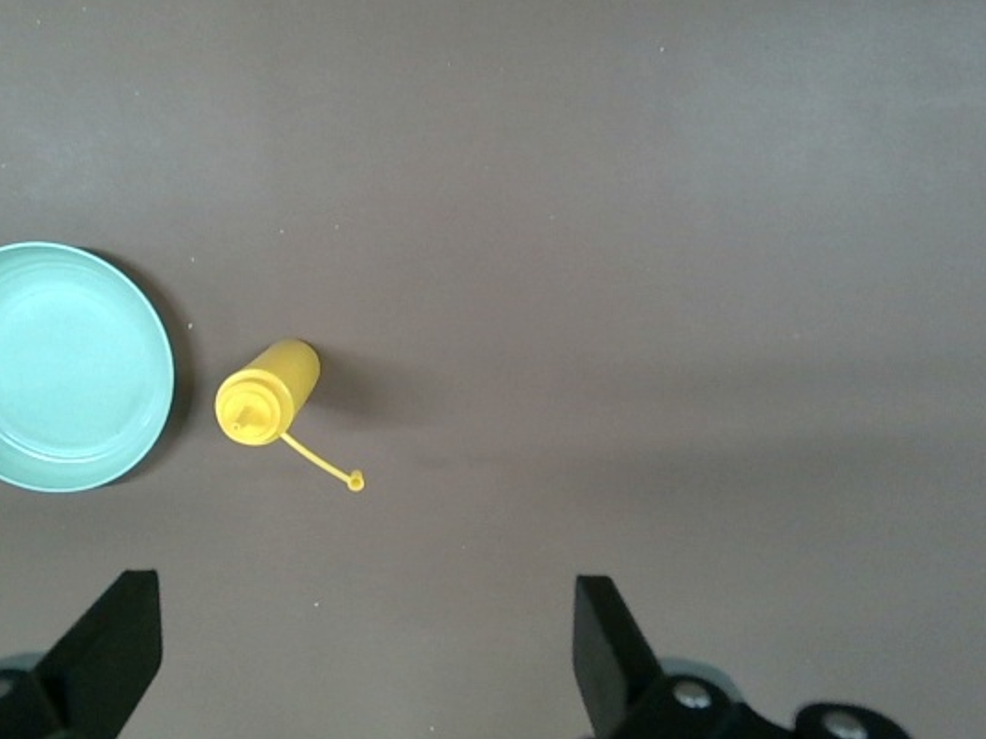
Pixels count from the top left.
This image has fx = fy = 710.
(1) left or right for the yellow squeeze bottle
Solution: left
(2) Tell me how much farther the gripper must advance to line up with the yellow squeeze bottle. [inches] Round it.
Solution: 10
